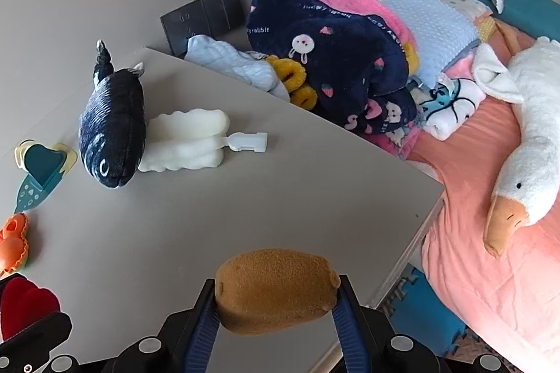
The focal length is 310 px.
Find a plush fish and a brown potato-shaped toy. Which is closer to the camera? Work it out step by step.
Plush fish: at (111, 120), depth ~ 21.1 cm
Brown potato-shaped toy: at (269, 289), depth ~ 9.7 cm
Depths: 9.7 < 21.1
Answer: brown potato-shaped toy
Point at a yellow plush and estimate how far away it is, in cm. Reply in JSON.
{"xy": [289, 70], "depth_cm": 41.3}
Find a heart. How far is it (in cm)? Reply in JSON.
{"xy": [25, 303], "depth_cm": 11.7}
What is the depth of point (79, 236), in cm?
23.3
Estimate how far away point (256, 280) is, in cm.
9.8
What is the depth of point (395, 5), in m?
0.639
